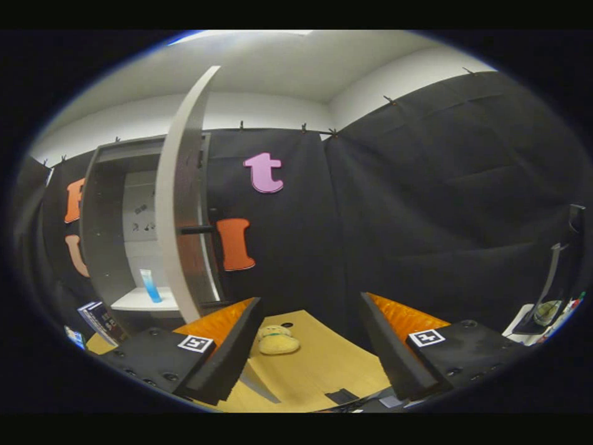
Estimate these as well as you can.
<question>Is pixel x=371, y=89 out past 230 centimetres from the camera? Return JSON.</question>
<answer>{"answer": false}</answer>
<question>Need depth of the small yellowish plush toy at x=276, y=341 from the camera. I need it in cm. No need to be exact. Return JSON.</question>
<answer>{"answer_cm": 60}</answer>
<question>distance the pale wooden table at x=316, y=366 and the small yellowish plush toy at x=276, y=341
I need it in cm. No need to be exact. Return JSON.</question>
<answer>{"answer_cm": 18}</answer>
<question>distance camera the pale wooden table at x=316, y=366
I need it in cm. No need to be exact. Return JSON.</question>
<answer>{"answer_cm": 49}</answer>
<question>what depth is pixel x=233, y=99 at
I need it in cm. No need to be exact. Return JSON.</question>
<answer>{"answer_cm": 167}</answer>
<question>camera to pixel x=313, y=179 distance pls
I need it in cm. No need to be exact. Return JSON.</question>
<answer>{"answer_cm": 101}</answer>
